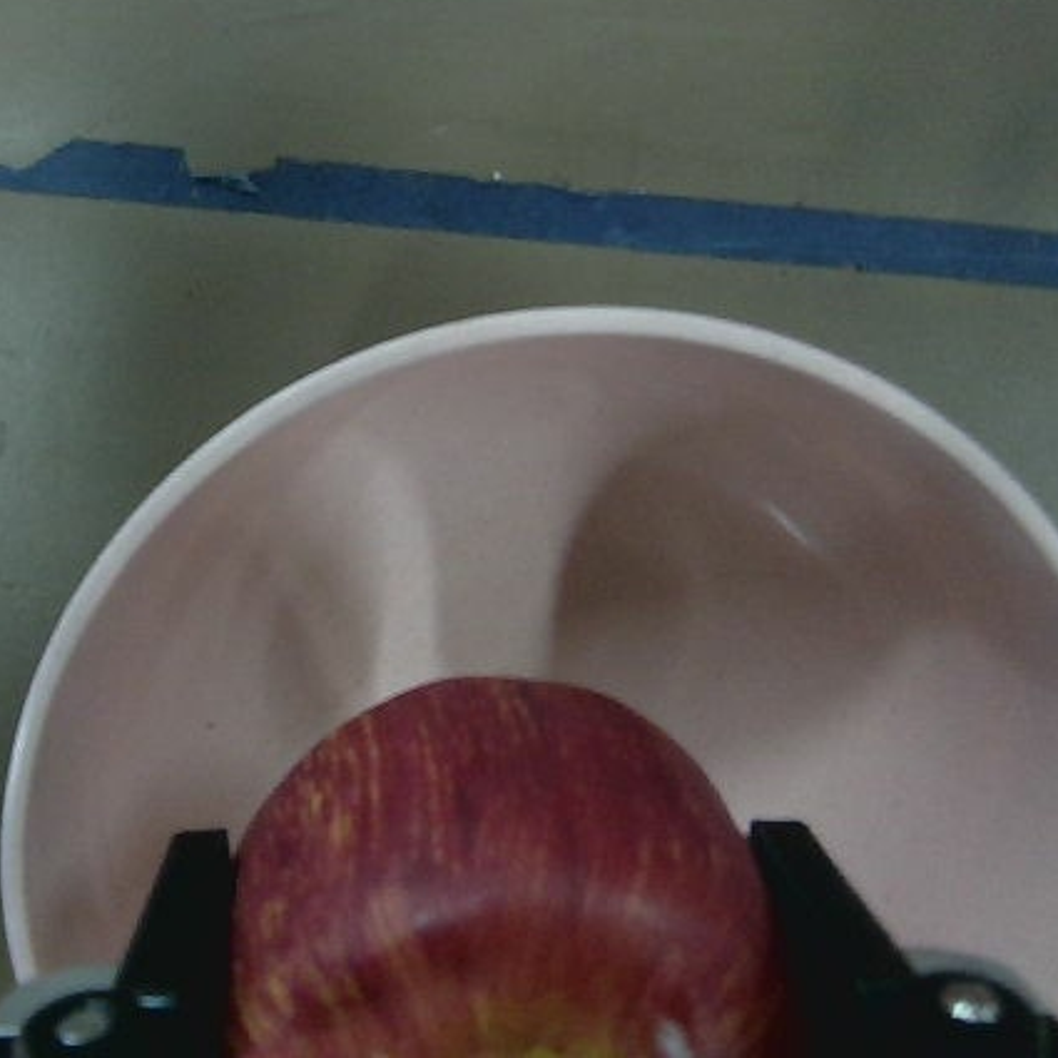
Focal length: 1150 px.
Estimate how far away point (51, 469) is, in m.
0.211
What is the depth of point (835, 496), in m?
0.189
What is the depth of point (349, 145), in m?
0.201
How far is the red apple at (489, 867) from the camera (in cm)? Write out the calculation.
Physical size ≈ 5.9 cm
Endpoints: (240, 867), (755, 867)
Size in the image = 755 - 240 = 515 px
Distance = focal length * physical size / size in the image = 1150 * 5.9 / 515 = 13.2 cm
